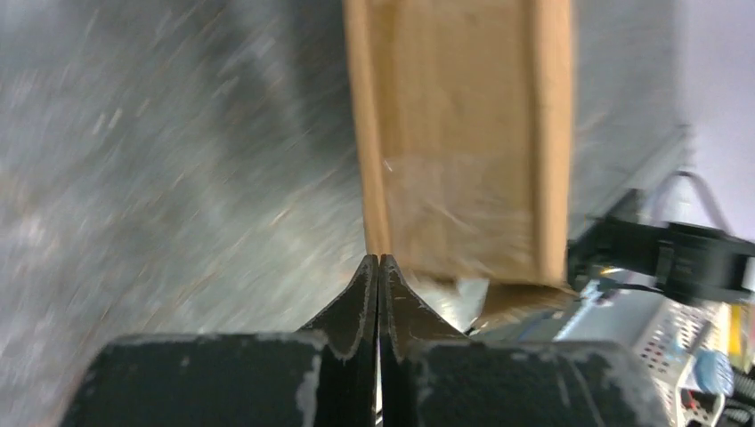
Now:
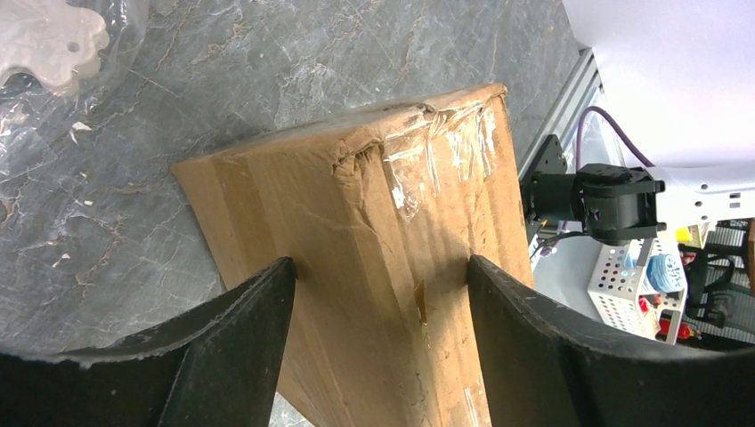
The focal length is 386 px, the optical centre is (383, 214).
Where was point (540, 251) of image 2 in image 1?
[595, 298]
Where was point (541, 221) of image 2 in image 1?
[606, 265]
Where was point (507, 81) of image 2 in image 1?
[612, 120]
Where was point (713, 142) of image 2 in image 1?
out of view
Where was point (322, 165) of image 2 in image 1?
moved
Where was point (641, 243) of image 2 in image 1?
[697, 331]
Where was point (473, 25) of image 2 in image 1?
[599, 54]
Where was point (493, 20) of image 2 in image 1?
[616, 59]
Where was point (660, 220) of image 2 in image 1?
[746, 286]
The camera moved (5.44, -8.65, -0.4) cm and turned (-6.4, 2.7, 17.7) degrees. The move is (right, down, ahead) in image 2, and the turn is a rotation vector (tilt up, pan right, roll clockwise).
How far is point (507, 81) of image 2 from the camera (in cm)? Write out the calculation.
Same point in image 1: (612, 120)
Lens distortion: small
With the camera's turn undone = (612, 120) rotated by (6.4, -2.7, -17.7) degrees = (551, 12)
Parallax in y = 12 - 81 = -69 px
Pixels from centre = 12 - 214 = -202 px
Depth = (focal length * move down - pixels from centre * move ahead) / parallax = (386 * (-8.65) - (-202) * (-0.4)) / (-69) = (-3338.9 - 80.8) / (-69) = -3419.7 / (-69) = 49.6 cm
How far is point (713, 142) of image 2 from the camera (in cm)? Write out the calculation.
Same point in image 1: out of view, so can't triangulate
Depth ~ 66.8 cm
